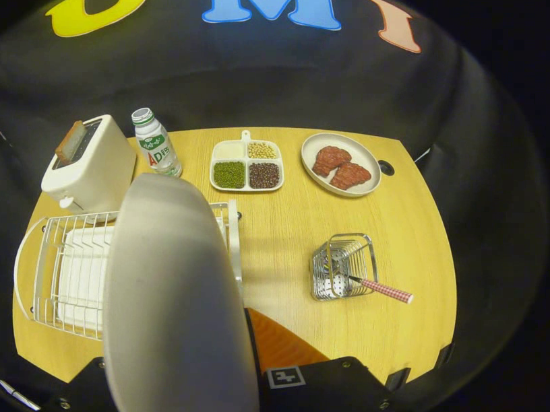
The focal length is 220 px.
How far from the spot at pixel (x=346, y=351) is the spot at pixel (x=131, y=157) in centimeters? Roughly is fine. 65 cm.
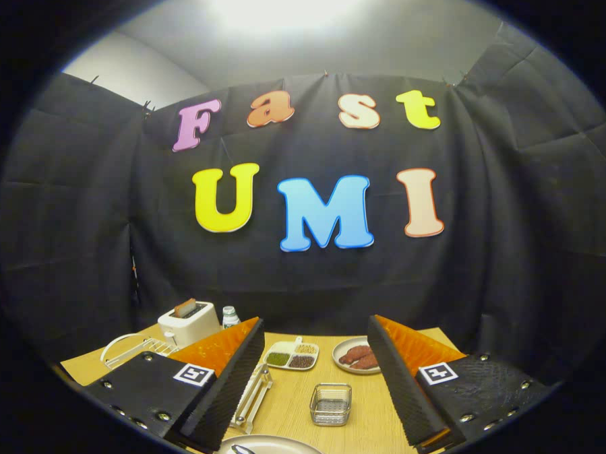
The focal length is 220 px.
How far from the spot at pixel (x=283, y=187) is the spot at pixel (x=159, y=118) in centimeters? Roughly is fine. 97 cm.
